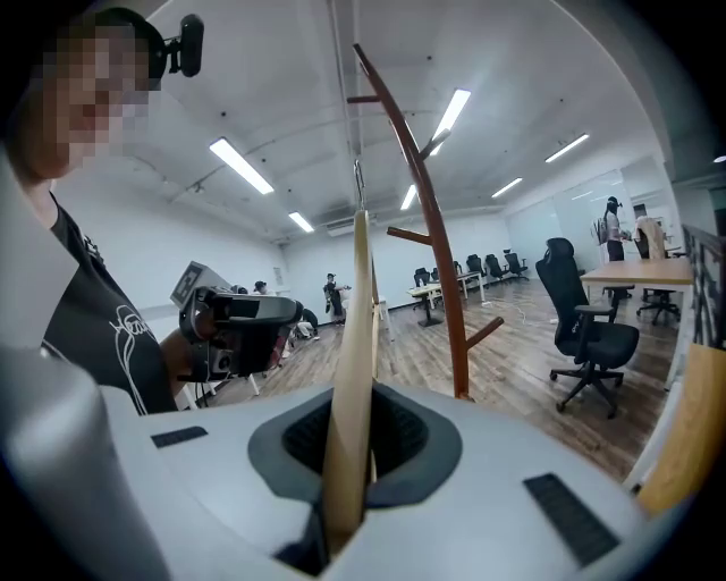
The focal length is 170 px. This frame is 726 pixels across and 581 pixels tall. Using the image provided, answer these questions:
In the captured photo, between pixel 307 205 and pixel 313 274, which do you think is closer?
pixel 307 205

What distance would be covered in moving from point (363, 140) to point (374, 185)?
159.6cm

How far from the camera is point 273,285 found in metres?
4.456

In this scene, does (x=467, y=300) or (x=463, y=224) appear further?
(x=463, y=224)

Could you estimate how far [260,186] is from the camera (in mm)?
1979

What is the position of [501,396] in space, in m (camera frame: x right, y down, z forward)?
(1.083, 0.820, 0.990)

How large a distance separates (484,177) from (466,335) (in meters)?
5.050

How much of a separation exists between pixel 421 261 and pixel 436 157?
296.9 centimetres

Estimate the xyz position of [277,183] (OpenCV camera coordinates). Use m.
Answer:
(-1.632, -2.066, 2.748)

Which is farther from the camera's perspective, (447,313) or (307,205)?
(307,205)

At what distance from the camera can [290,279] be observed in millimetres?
5315

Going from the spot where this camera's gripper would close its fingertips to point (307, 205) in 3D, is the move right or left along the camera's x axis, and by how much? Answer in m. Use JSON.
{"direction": "left", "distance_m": 1.362}

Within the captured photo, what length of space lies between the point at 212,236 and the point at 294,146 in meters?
2.148

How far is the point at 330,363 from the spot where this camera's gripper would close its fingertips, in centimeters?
268.1

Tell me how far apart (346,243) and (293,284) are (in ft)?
7.092

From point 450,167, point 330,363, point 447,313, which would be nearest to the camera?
point 447,313

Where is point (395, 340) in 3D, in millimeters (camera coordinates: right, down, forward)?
(557, 854, 2858)

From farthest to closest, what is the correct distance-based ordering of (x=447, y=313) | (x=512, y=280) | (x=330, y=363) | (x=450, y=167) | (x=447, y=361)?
(x=512, y=280) → (x=450, y=167) → (x=330, y=363) → (x=447, y=361) → (x=447, y=313)

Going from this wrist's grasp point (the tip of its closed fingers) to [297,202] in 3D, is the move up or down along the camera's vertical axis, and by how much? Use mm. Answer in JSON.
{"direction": "up", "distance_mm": 2144}

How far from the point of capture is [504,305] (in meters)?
2.940

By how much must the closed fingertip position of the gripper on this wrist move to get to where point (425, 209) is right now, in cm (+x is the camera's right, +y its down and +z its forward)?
(12.4, -20.6, 18.3)

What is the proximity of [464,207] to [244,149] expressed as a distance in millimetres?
5957

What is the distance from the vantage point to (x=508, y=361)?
1352mm

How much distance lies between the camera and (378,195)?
4.487 metres

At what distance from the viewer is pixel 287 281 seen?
528.9 centimetres

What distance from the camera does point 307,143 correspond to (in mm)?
2104

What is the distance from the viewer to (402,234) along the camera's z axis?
318 millimetres
